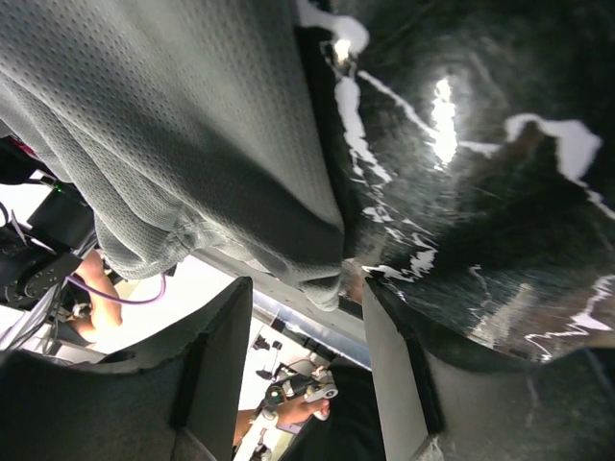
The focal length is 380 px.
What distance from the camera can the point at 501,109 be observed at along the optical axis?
47 mm

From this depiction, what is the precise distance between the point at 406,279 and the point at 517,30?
0.10 metres

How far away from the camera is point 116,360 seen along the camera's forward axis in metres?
0.07

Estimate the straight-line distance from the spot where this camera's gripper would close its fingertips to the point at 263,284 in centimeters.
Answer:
20.8

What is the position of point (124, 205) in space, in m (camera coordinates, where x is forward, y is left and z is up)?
(0.117, 0.059, 0.009)

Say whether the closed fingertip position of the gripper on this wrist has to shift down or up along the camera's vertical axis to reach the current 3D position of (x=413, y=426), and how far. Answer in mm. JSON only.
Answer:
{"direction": "down", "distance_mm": 21}

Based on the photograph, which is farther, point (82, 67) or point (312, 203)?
point (312, 203)

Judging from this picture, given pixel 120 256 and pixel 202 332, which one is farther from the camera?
pixel 120 256

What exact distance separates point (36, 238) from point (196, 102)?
45.2 cm

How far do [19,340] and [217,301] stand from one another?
811mm

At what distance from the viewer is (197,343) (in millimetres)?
83

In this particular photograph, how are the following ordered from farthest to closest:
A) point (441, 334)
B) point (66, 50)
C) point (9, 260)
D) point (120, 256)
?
point (9, 260), point (120, 256), point (441, 334), point (66, 50)

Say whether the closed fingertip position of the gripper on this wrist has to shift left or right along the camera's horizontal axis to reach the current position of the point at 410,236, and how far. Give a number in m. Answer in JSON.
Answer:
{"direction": "right", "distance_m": 0.027}

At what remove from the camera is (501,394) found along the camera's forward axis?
4.7 cm

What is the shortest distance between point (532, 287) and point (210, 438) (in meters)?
0.08

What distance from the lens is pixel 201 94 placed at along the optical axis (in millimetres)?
67

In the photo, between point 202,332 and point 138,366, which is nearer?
point 138,366

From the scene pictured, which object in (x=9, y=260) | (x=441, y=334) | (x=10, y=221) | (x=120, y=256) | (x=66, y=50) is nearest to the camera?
(x=66, y=50)

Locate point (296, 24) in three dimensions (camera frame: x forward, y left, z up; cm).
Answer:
(5.2, 0.2, 2.9)

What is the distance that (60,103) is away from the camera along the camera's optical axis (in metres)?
0.07

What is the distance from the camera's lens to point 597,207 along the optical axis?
0.05 m

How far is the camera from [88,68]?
0.07m

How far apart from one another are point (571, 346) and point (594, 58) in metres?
0.09

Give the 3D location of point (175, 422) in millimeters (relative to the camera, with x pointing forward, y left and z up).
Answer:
(66, 24, -33)

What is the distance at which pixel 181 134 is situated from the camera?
7.6 cm

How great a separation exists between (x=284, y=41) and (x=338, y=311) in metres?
0.23

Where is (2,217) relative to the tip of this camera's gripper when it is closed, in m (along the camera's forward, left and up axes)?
(0.269, 0.346, 0.039)
